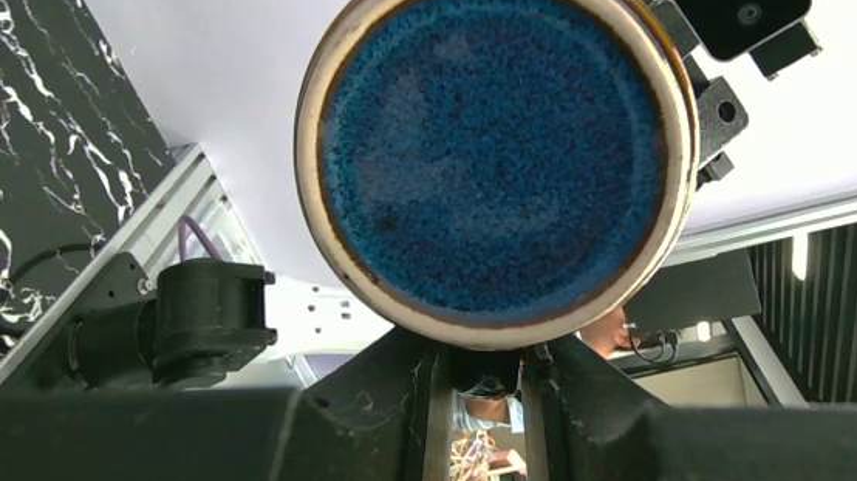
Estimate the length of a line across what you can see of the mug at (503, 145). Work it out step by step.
True size ≈ 5.8 cm
Edge pixels: (294, 145), (698, 145)
Size in pixels = 698 - 294 = 404 px
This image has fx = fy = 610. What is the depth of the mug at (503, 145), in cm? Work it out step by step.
Distance = focal length × true size / size in pixels = 610 × 5.8 / 404 = 8.8 cm
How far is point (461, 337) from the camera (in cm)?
9.0
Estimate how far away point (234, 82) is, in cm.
67.4
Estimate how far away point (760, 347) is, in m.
4.93
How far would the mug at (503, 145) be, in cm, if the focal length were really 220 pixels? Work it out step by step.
Distance = focal length × true size / size in pixels = 220 × 5.8 / 404 = 3.2 cm
